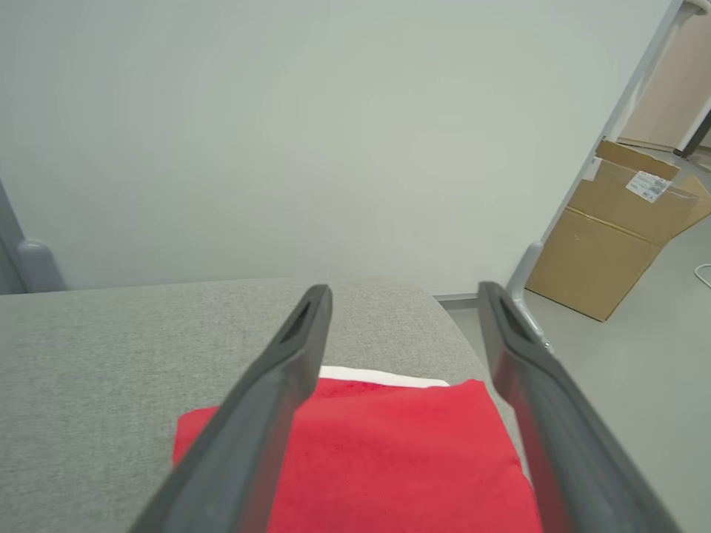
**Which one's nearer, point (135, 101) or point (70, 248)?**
point (135, 101)

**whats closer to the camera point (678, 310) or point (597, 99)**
point (597, 99)

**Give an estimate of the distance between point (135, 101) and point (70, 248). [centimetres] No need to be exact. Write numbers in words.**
twenty-six centimetres

